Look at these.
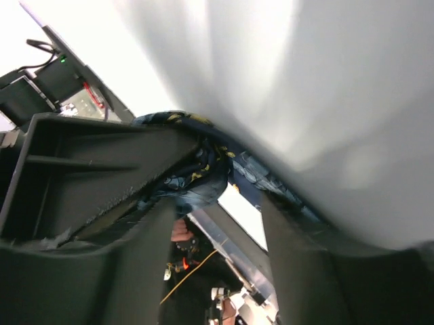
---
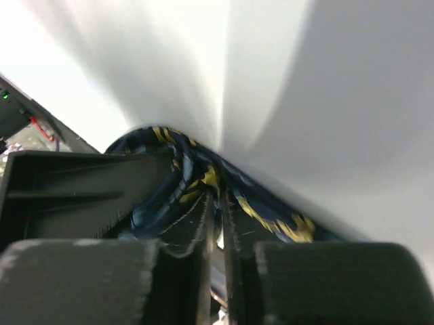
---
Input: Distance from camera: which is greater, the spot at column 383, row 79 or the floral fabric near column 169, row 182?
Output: floral fabric near column 169, row 182
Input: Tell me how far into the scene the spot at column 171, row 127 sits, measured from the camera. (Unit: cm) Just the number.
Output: 16.1
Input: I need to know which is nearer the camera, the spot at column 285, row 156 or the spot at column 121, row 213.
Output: spot at column 285, row 156
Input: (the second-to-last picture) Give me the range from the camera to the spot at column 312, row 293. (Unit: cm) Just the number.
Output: 7.0
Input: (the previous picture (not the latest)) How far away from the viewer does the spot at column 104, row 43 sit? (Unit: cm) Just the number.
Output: 24.4
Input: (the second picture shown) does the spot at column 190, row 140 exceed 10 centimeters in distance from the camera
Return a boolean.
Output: true
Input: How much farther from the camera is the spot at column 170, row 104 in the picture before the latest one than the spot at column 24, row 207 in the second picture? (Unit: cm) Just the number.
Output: 8.5
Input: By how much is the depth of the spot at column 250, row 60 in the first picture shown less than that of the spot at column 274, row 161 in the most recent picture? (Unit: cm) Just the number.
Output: 2.4
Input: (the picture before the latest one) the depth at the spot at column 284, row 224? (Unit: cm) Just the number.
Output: 10.1
